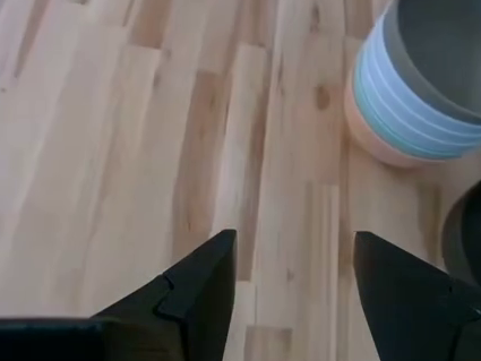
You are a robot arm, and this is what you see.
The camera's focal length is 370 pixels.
For the TCP to aim directly at the olive-grey bowl at (x=471, y=35), the required in-plane correction is 18 centimetres to the right and 7 centimetres up.
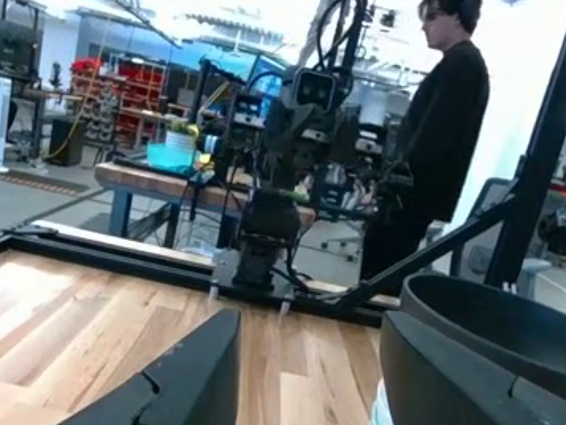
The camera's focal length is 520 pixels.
For the TCP to aim directly at the black bowl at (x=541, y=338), the required in-plane correction is 18 centimetres to the right and 13 centimetres down.
